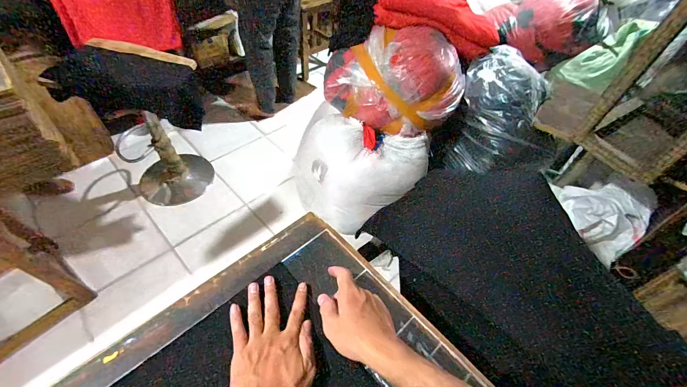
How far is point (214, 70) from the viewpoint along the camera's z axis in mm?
2157

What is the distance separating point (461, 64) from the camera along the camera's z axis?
1193mm

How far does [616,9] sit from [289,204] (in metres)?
1.748

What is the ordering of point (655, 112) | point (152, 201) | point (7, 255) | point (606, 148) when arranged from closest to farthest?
point (655, 112), point (606, 148), point (7, 255), point (152, 201)

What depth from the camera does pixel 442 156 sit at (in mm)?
1360

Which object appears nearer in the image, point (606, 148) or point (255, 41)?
point (606, 148)

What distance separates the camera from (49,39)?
1.630m

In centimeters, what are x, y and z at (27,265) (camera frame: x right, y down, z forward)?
(-112.1, 25.6, 113.2)

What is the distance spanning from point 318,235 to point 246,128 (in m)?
1.768

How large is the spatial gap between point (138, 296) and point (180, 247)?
26.8cm

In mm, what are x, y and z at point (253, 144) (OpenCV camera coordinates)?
(-569, -306, 2011)

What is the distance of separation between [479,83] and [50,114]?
1986 mm

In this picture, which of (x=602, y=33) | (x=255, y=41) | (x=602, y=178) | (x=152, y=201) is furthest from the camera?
(x=255, y=41)

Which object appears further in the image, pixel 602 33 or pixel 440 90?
pixel 602 33

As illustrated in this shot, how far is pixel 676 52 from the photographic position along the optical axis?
88.6 centimetres

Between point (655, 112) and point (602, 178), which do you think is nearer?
point (655, 112)

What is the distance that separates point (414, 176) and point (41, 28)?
1.969 m

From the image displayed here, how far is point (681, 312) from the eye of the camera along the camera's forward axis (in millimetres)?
813

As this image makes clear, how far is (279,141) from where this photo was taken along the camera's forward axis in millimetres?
1966

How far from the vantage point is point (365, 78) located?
44.07 inches

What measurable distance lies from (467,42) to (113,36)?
165.4cm

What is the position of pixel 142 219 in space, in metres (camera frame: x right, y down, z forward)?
(-1.067, 0.136, 1.696)

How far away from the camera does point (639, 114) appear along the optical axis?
85.1cm
